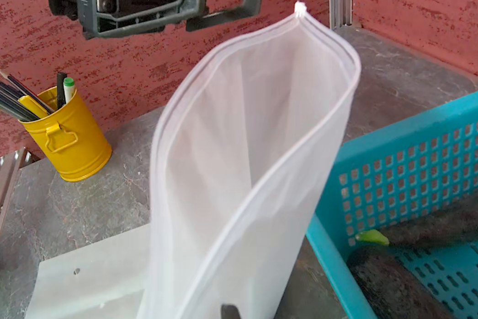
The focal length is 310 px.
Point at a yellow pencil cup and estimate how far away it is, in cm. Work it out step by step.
Location: (69, 137)
Opposite edges: (53, 112), (90, 175)
Size in pixels = √((90 − 53)² + (175 − 112)²) = 73 px
True size ≈ 11.0 cm
Depth = focal length × true size ÷ size in pixels = 310 × 11.0 ÷ 73 = 46.7 cm
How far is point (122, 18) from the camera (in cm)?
20.1
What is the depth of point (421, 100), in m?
0.43
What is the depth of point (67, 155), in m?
0.47
